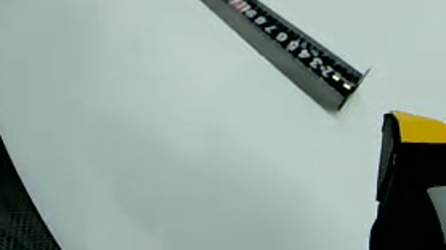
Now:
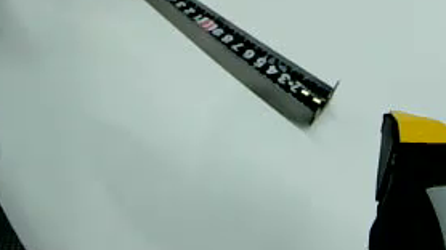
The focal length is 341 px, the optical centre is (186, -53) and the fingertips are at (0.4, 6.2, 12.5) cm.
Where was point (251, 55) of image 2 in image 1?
[283, 38]
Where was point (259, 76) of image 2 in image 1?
[291, 59]
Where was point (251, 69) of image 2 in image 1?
[283, 52]
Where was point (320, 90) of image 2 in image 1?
[350, 76]
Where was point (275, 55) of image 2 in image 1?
[307, 39]
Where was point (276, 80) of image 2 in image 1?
[309, 65]
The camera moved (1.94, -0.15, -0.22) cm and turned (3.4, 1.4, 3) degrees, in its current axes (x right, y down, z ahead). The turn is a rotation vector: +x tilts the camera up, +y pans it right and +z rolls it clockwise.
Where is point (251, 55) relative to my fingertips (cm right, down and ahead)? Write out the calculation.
Same point in image 1: (283, 38)
Lens distortion: too large to triangulate
Estimated depth: about 21.3 cm
Right of the camera: about 4.2 cm
Down from the camera: about 7.1 cm
Offset = (right, down, depth) - fingertips = (4.2, 7.1, 21.3) - (0.4, 6.2, 12.5) = (3.8, 0.9, 8.8) cm
Between the fingers? no
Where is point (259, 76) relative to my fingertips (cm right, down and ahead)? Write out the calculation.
Same point in image 1: (291, 59)
Lens distortion: too large to triangulate
Estimated depth: about 19.9 cm
Right of the camera: about 4.5 cm
Down from the camera: about 8.0 cm
Offset = (right, down, depth) - fingertips = (4.5, 8.0, 19.9) - (0.4, 6.2, 12.5) = (4.1, 1.8, 7.4) cm
Between the fingers? no
